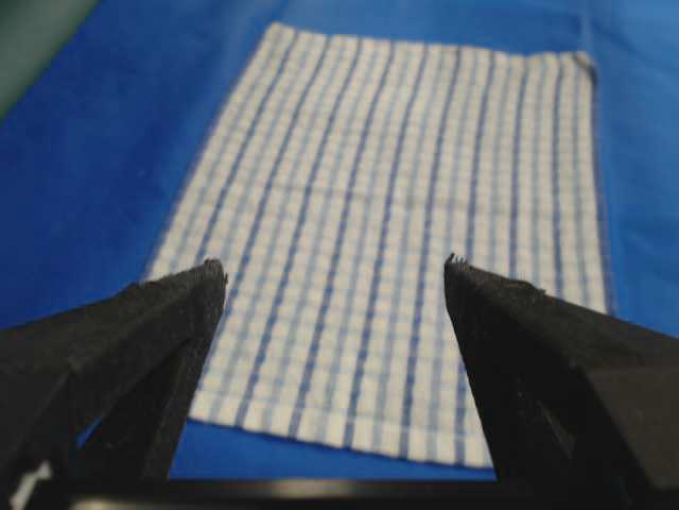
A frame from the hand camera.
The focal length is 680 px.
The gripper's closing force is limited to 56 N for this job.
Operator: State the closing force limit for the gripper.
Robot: 56 N
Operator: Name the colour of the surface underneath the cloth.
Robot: Blue
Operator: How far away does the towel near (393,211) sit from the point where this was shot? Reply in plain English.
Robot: Looks like 416 millimeters.
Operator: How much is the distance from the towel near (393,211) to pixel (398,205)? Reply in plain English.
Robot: About 7 millimeters.
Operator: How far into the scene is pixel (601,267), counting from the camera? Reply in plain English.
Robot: About 383 millimeters.
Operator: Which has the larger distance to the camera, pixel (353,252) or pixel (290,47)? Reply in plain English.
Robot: The farther one is pixel (290,47).
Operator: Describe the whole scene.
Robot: A white cloth with blue stripes lies flat on a bright blue surface. Two dark gripper fingers reach in from the lower left and lower right. A grey-green shape shows in the top left corner.
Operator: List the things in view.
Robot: Striped cloth, blue surface, two dark gripper fingers, grey-green shape in the corner
